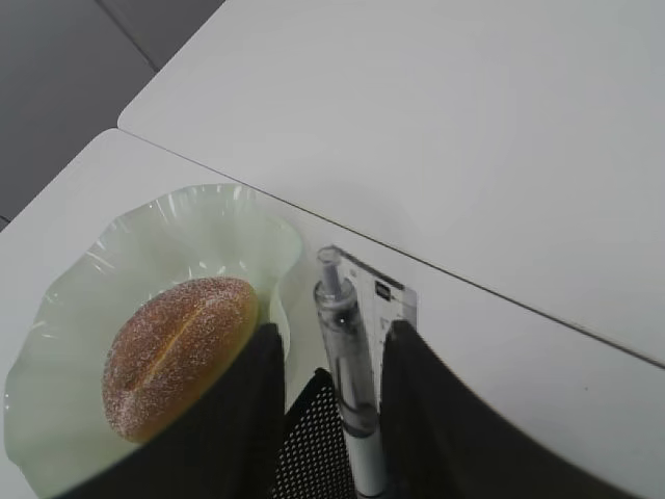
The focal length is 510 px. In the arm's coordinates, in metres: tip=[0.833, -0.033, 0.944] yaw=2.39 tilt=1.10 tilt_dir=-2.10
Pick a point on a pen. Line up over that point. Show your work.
Pen: pixel (348, 369)
Spot straight below the gripper: (329, 336)
Gap right in the picture ≈ 0.005 m
Gap up in the picture ≈ -0.010 m
Picture right, in the arm's axes = (cos(yaw), sin(yaw)) = (cos(2.39), sin(2.39)) = (-0.731, 0.683)
Picture up, in the arm's axes = (-sin(yaw), cos(yaw)) = (-0.683, -0.731)
Move = gap right × picture right + gap up × picture up = 0.005 × (-0.731, 0.683) + (-0.010) × (-0.683, -0.731) = (0.003, 0.011) m
Target = tip + move = (0.833, -0.033) + (0.003, 0.011) = (0.836, -0.022) m
Length of the move = √(0.003² + 0.011²) = 0.011 m
Lined up before the move (within 0.02 m)? 0.011 < 0.02, so yes
